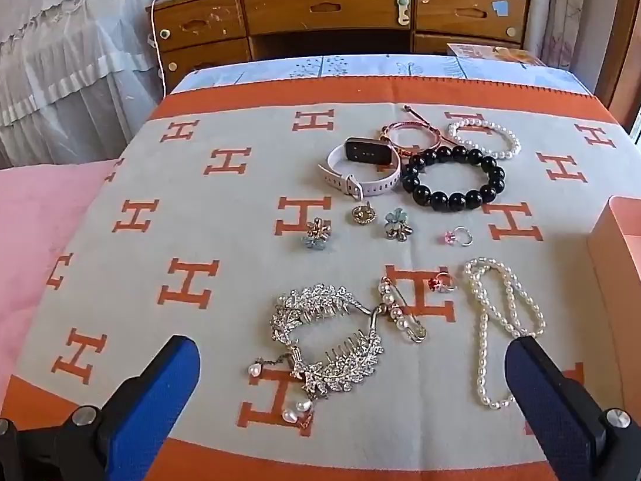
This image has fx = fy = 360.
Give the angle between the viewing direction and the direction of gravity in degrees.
40 degrees
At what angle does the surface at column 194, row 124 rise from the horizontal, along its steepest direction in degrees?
0 degrees
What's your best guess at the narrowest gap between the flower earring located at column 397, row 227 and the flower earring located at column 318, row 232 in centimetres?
4.4 cm
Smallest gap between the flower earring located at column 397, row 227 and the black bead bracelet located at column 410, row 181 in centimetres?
2.5 cm
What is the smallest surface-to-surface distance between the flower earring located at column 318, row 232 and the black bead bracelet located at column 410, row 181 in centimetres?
7.5 cm
